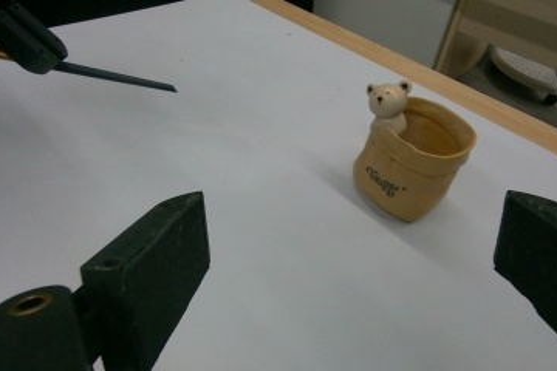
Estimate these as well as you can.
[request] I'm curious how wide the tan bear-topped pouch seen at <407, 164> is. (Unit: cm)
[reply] about 7.2 centimetres
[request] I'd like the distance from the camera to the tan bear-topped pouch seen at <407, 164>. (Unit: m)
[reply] about 0.246 metres
